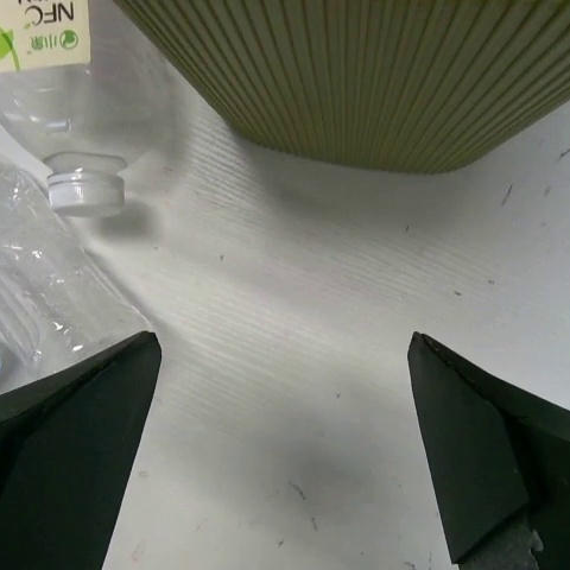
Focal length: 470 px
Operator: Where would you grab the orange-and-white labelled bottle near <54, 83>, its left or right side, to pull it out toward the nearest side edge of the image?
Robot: left
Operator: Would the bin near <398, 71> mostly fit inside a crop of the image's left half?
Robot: no
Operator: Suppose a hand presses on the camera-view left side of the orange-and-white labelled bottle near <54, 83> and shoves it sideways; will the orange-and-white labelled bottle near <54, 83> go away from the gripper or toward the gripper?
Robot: toward the gripper
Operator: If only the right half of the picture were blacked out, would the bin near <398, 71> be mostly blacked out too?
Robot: yes
